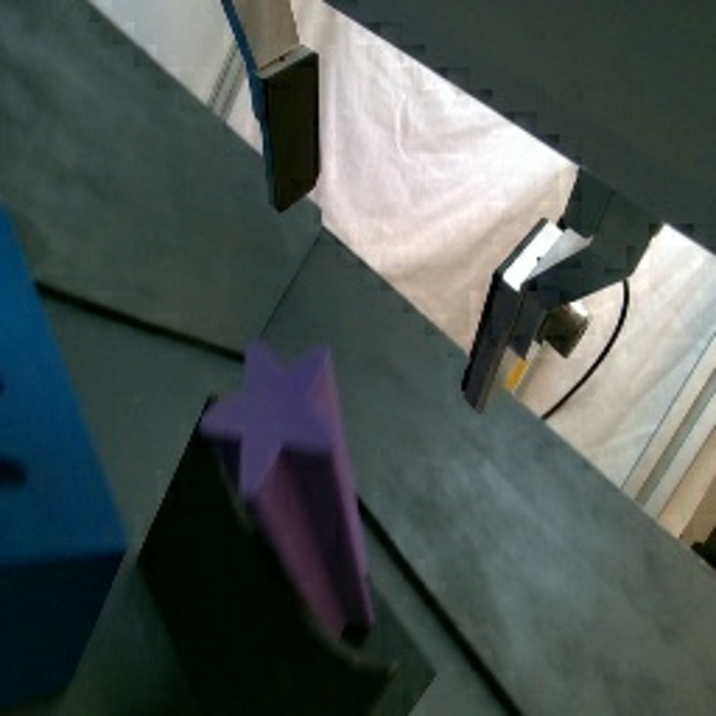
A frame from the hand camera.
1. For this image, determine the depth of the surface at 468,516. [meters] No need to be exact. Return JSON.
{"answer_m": 0.40}
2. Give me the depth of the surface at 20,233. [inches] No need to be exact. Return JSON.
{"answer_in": 13}
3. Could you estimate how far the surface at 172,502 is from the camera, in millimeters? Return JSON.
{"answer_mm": 208}
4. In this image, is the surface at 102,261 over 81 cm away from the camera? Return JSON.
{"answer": false}
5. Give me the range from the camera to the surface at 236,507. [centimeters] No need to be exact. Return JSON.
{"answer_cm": 19}
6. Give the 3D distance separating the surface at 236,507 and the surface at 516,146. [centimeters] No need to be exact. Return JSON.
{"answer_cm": 58}
